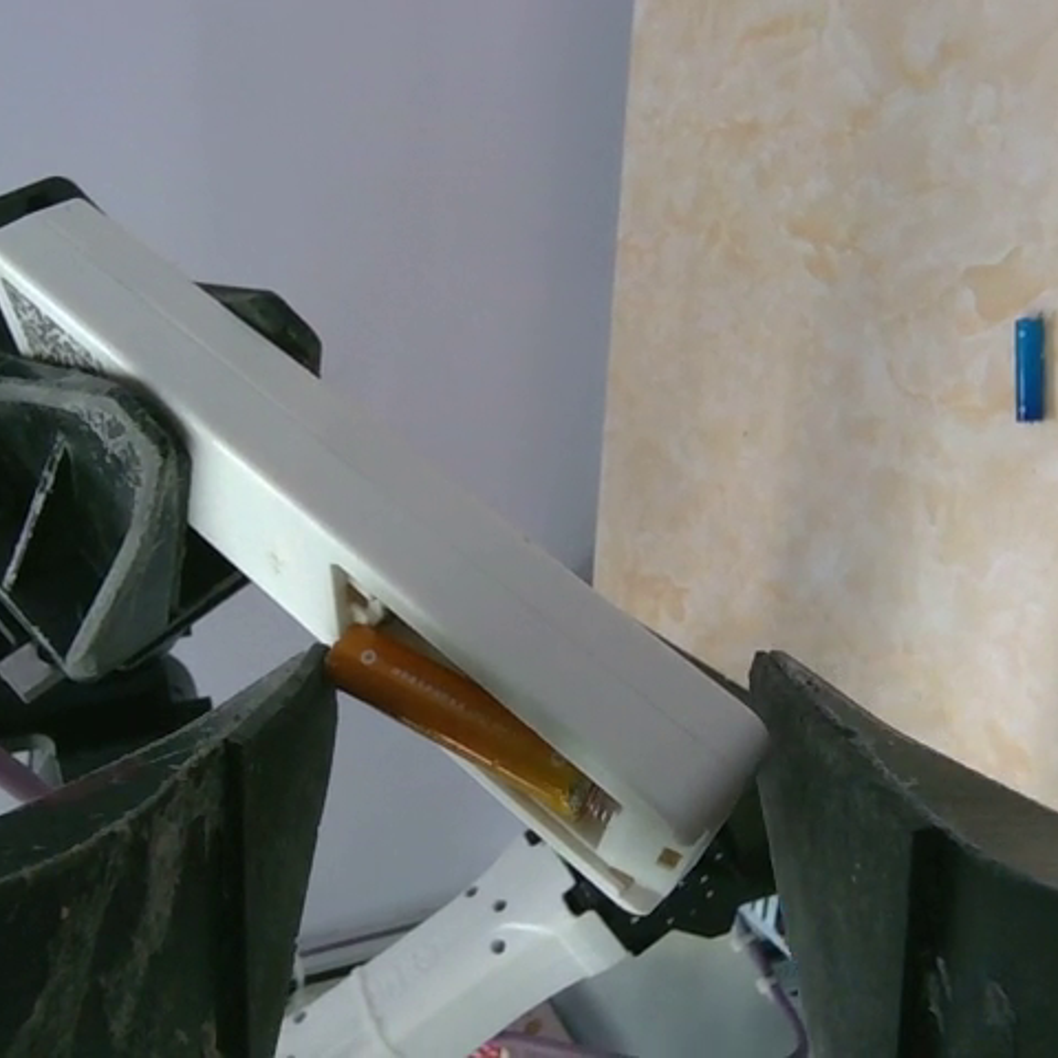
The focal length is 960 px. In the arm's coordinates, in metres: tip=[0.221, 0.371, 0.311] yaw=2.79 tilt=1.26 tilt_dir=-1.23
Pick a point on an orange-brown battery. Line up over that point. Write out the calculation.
Orange-brown battery: pixel (408, 684)
Spot straight below the gripper: (543, 666)
Error right in the image ~ 0.003 m
Error up in the image ~ 0.000 m
Image right, in the arm's axes = (cos(yaw), sin(yaw)) = (cos(2.79), sin(2.79)) = (-0.939, 0.344)
Image up, in the arm's axes = (-sin(yaw), cos(yaw)) = (-0.344, -0.939)
Move = error right * image right + error up * image up = 0.003 * (-0.939, 0.344) + 0.000 * (-0.344, -0.939) = (-0.003, 0.001) m
Target = tip + move = (0.221, 0.371) + (-0.003, 0.001) = (0.218, 0.372) m
Distance to move = sqrt((-0.003)**2 + 0.001**2) = 0.003 m
Lined up before moving (within 0.02 m)? 0.003 < 0.02, so yes
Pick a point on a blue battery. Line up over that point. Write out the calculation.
Blue battery: pixel (1032, 336)
Spot straight below the gripper: (543, 666)
Error right in the image ~ -0.131 m (measured parallel to the ground, though from here the point appears right of the landing spot)
Error up in the image ~ 0.093 m
Image right, in the arm's axes = (cos(yaw), sin(yaw)) = (cos(2.79), sin(2.79)) = (-0.939, 0.344)
Image up, in the arm's axes = (-sin(yaw), cos(yaw)) = (-0.344, -0.939)
Move = error right * image right + error up * image up = -0.131 * (-0.939, 0.344) + 0.093 * (-0.344, -0.939) = (0.091, -0.132) m
Target = tip + move = (0.221, 0.371) + (0.091, -0.132) = (0.312, 0.239) m
Distance to move = sqrt(0.091**2 + (-0.132)**2) = 0.160 m
Lined up before moving (within 0.02 m)? 0.160 >= 0.02, so no
